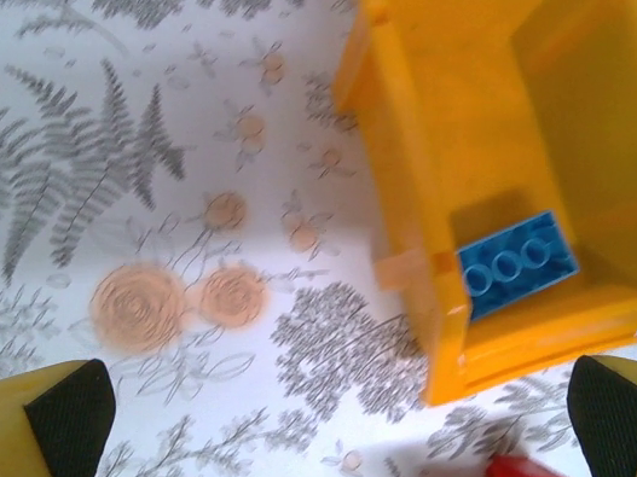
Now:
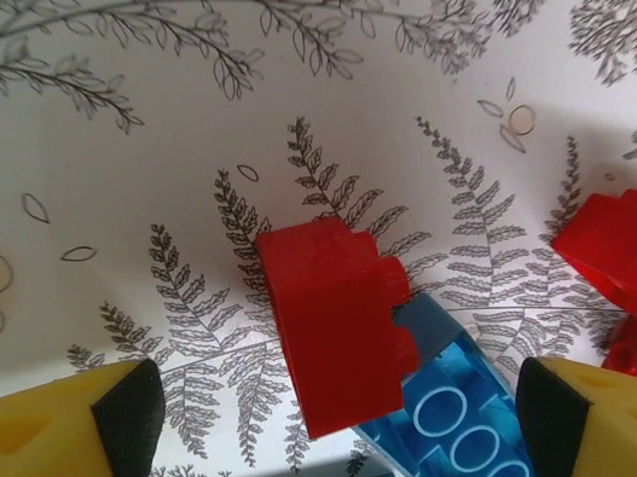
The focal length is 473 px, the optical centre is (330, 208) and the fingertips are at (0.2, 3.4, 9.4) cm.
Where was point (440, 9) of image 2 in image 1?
[284, 424]
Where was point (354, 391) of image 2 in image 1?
out of view
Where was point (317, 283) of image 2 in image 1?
out of view
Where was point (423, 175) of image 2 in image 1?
out of view
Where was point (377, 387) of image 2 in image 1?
out of view
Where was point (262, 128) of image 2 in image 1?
out of view
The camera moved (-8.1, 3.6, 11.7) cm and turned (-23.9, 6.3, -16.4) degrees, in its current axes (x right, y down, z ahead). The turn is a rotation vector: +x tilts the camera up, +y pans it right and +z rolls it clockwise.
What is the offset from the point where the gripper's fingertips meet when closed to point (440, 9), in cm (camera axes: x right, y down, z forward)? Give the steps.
In image 1: (284, 424)
Lens distortion: small
With the camera's turn undone = (284, 424) rotated by (23.9, -6.3, 16.4) degrees = (208, 191)
Parallax in x = 208 - 440 = -232 px
Pixels from centre = 208 - 330 = -122 px
Depth = (focal length × move right - pixels from centre × move ahead) / parallax = (473 × (-8.1) - (-122) × 11.7) / (-232) = (-3831.3 - (-1427.4)) / (-232) = -2403.9 / (-232) = 10.4 cm
Right of the camera = (x - centre x) × depth / focal length = (440 - 330) × 10.4 / 473 = 2.4 cm
Down from the camera = (y - centre y) × depth / focal length = (9 - 208) × 10.4 / 473 = -4.4 cm
Offset = (right, down, depth) - fingertips = (2.4, -4.4, 10.4) - (0.2, 3.4, 9.4) = (2.2, -7.8, 1.0) cm
If I closed now, would that point be between the fingertips? no
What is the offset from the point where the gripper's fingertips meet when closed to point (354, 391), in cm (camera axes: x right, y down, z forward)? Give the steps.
In image 1: out of view, so can't triangulate
Estimated depth ≈ 8.5 cm
Right of the camera = (x - centre x) × depth / focal length = (354 - 330) × 8.5 / 473 = 0.4 cm
Down from the camera = (y - centre y) × depth / focal length = (391 - 208) × 8.5 / 473 = 3.3 cm
Offset = (right, down, depth) - fingertips = (0.4, 3.3, 8.5) - (0.2, 3.4, 9.4) = (0.2, -0.1, -0.9) cm
If I closed now, would that point be between the fingertips? yes
